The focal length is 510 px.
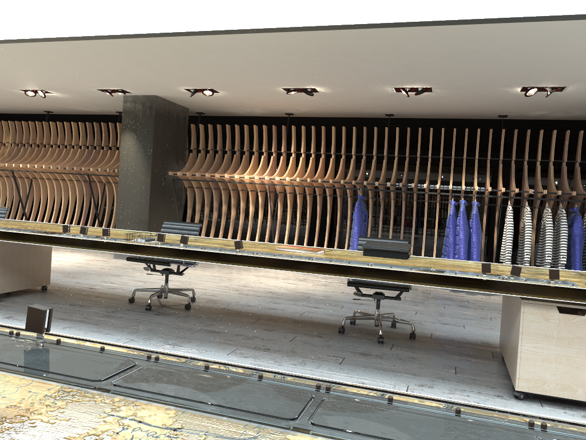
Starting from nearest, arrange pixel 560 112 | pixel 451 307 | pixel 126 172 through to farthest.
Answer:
1. pixel 451 307
2. pixel 560 112
3. pixel 126 172

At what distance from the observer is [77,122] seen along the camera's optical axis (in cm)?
1342

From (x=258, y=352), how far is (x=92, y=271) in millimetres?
4193

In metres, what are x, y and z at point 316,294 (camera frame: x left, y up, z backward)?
(-0.30, -1.06, -6.47)

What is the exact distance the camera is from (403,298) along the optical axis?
6542 millimetres

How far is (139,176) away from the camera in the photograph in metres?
8.49

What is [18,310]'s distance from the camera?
15.2ft

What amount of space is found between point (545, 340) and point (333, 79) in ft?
14.5

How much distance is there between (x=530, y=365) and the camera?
3143 millimetres

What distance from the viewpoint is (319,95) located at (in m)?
7.62

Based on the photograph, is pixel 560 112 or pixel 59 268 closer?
pixel 59 268

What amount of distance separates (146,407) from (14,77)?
27.1 feet

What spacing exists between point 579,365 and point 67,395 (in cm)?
306

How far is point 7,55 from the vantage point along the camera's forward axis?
6.47m

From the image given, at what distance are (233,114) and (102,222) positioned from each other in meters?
10.6

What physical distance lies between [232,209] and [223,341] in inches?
216

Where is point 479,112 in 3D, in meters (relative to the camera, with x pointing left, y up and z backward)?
(-2.99, 1.58, -8.12)

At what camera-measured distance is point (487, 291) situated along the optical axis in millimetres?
3146

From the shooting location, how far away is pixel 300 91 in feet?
24.5

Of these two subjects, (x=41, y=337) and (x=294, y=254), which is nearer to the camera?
(x=41, y=337)

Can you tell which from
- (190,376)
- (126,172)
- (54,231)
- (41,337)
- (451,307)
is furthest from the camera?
(126,172)

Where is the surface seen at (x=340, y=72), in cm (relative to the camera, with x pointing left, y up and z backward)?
(-59, 170, -624)

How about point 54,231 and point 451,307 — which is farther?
point 451,307
